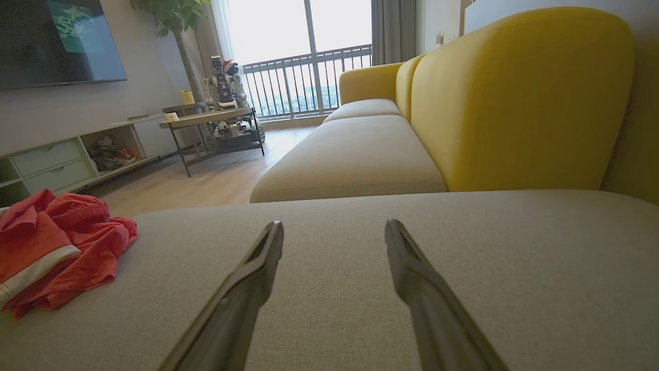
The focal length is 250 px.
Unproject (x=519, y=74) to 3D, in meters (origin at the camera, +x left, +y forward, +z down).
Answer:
(-0.377, 0.492, -0.263)

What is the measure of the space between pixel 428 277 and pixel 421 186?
62.9 centimetres

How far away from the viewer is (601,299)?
22.2 cm

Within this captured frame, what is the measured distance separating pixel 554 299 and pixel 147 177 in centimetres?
292.6

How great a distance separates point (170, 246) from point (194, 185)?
1.773m

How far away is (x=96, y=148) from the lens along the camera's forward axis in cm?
220.4

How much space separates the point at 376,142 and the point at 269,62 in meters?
3.702

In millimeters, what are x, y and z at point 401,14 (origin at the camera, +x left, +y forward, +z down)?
(-898, 3120, -2414)

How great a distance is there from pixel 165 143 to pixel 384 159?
8.835ft

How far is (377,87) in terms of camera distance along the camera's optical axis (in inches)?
106.29

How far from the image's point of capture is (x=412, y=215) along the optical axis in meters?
0.395

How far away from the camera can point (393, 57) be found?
3.353 m

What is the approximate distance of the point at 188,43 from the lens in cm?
323.6

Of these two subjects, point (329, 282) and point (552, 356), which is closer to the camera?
point (552, 356)

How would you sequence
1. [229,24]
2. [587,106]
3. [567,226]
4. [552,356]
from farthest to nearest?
[229,24] → [587,106] → [567,226] → [552,356]

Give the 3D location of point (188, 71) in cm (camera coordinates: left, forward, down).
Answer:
(179.7, 316.9, -171.9)

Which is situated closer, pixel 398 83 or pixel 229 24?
pixel 398 83

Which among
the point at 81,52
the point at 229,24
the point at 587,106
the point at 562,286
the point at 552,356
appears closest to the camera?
the point at 552,356

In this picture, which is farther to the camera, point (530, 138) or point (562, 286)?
point (530, 138)

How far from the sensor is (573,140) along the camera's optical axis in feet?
1.671

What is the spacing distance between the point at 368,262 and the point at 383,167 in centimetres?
45.1

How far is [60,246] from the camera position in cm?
33.2

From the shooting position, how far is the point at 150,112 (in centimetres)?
283.1
